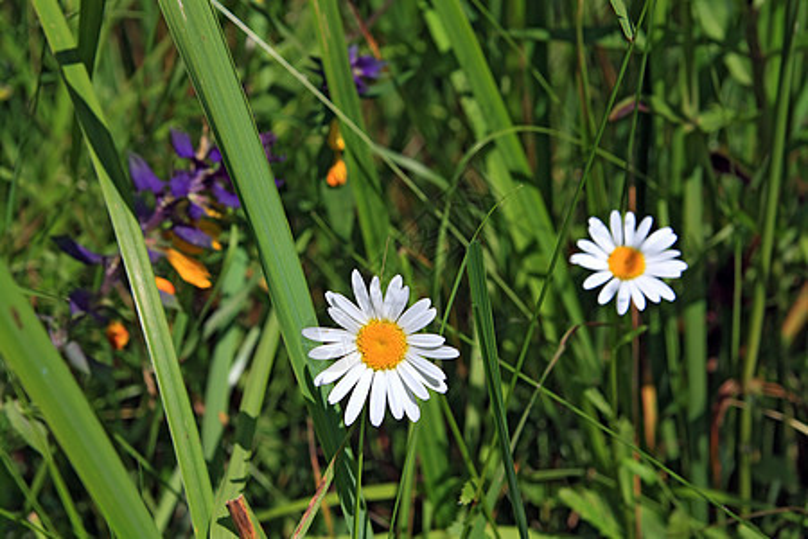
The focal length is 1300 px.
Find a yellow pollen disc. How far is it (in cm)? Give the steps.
Pixel: (381, 344)
Opposite edges: (365, 324), (399, 362)
Apparent span = sqrt((399 - 365)**2 + (362 - 324)**2) = 51 px
Real span ~ 1.4 cm
Depth = focal length * real span / apparent span = 1300 * 1.4 / 51 = 35.7 cm
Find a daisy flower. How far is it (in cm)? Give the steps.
Pixel: (379, 351)
Opposite edges: (351, 275), (413, 421)
Apparent span = sqrt((413 - 351)**2 + (421 - 275)**2) = 159 px
Real span ~ 4.3 cm
Depth = focal length * real span / apparent span = 1300 * 4.3 / 159 = 35.2 cm
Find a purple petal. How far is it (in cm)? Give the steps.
Pixel: (78, 250)
Opposite edges: (54, 238), (99, 263)
Apparent span = sqrt((99 - 54)**2 + (263 - 238)**2) = 51 px
Real span ~ 1.7 cm
Depth = focal length * real span / apparent span = 1300 * 1.7 / 51 = 43.3 cm
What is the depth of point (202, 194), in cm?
45.2
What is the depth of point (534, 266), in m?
0.48
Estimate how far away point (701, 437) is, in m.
0.49
